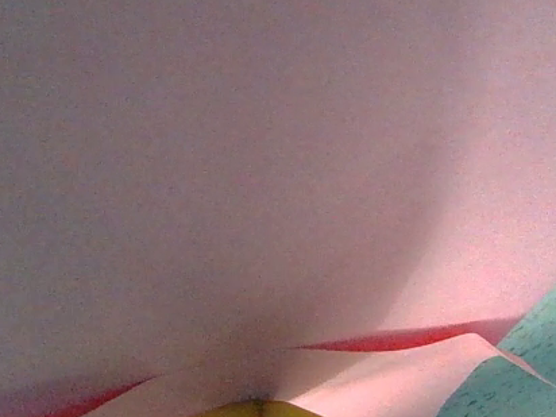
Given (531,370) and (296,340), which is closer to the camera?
(296,340)

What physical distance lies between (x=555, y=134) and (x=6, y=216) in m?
0.067

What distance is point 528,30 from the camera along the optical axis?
5.5 centimetres

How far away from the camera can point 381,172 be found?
2.38 inches

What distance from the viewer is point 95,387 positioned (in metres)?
0.063

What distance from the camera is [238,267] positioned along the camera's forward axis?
60 millimetres

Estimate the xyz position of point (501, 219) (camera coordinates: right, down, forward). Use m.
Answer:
(0.034, 0.002, 0.082)

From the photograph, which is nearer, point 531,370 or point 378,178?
point 378,178

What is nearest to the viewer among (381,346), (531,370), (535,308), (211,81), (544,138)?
(211,81)

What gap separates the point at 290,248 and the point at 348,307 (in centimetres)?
2.1

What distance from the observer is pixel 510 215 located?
8.3 cm

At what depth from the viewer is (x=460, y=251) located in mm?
83

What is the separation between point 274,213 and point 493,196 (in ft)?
0.119

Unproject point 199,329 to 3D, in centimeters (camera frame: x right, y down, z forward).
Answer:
(-1.0, 1.5, 6.5)

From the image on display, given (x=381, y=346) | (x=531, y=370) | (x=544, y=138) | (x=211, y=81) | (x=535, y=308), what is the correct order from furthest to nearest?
(x=531, y=370) > (x=535, y=308) > (x=381, y=346) > (x=544, y=138) > (x=211, y=81)

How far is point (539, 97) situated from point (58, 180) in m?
0.055

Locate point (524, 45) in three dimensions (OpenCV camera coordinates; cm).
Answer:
(2.6, -1.7, 5.7)

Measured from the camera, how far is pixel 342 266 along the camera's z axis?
0.070m

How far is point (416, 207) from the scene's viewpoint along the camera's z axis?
0.225 ft

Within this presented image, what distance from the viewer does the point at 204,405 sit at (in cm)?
7.9

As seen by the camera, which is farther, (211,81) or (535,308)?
(535,308)

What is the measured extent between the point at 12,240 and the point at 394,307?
0.061 metres

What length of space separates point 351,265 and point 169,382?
0.097ft
